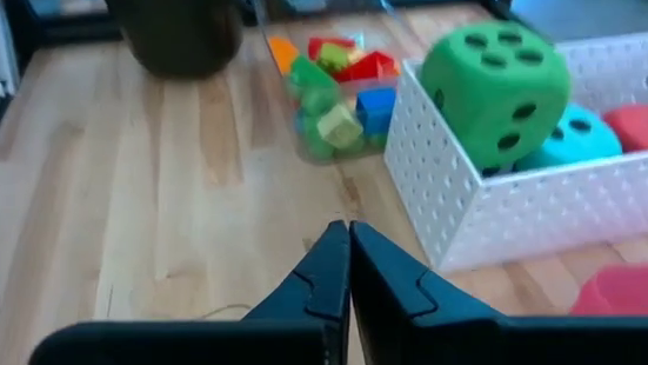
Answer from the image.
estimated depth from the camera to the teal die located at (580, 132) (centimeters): 33.4
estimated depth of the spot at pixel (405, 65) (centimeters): 32.5
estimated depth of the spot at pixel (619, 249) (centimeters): 35.2
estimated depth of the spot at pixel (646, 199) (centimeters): 30.3
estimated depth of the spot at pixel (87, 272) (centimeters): 32.7
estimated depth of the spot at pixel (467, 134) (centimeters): 26.4
